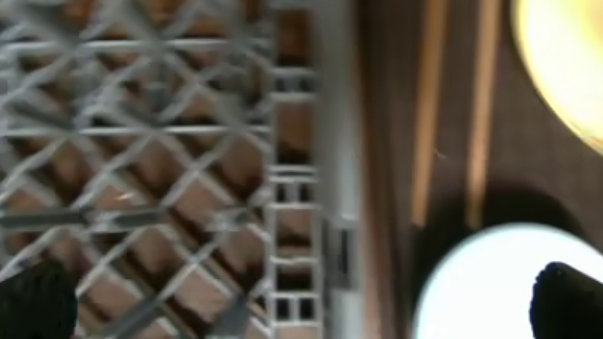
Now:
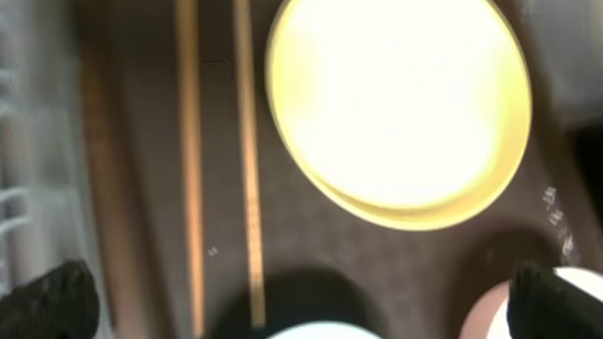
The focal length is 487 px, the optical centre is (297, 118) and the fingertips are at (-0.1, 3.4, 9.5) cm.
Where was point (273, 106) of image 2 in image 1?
[518, 33]
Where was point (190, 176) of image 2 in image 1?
[428, 81]
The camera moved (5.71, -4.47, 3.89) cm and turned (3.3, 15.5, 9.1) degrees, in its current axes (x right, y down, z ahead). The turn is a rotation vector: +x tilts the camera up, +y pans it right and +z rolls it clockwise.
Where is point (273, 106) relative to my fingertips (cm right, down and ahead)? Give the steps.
Same point in image 1: (518, 33)
Lens distortion: small
With the camera's turn undone = (518, 33) rotated by (-3.3, -15.5, -9.1) degrees = (360, 46)
Shift in x = 360 - 273 = 87 px
Pixels from centre = 360 - 297 = 63 px
Depth = (focal length * move right - pixels from centre * move ahead) / shift = (487 * 5.71 - 63 * 3.89) / 87 = (2780.77 - 245.07) / 87 = 2535.7 / 87 = 29.1 cm
Right of the camera = (x - centre x) * depth / focal length = (273 - 297) * 29.1 / 487 = -1.4 cm
Down from the camera = (y - centre y) * depth / focal length = (106 - 118) * 29.1 / 487 = -0.7 cm
From the fingertips = (right, down, depth) - fingertips = (-1.4, -0.7, 29.1) - (-0.1, 3.4, 9.5) = (-1.3, -4.1, 19.6) cm
Would the fingertips close on that exact spot? no
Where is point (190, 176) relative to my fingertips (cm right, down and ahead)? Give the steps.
Same point in image 1: (428, 81)
Lens distortion: small
With the camera's turn undone = (428, 81) rotated by (-3.3, -15.5, -9.1) degrees = (289, 101)
Shift in x = 289 - 190 = 99 px
Pixels from centre = 289 - 297 = -8 px
Depth = (focal length * move right - pixels from centre * move ahead) / shift = (487 * 5.71 - (-8) * 3.89) / 99 = (2780.77 - (-31.12)) / 99 = 2811.89 / 99 = 28.4 cm
Right of the camera = (x - centre x) * depth / focal length = (190 - 297) * 28.4 / 487 = -6.2 cm
Down from the camera = (y - centre y) * depth / focal length = (176 - 118) * 28.4 / 487 = 3.4 cm
From the fingertips = (right, down, depth) - fingertips = (-6.2, 3.4, 28.4) - (-0.1, 3.4, 9.5) = (-6.1, 0.0, 18.9) cm
Would the fingertips close on that exact spot? no
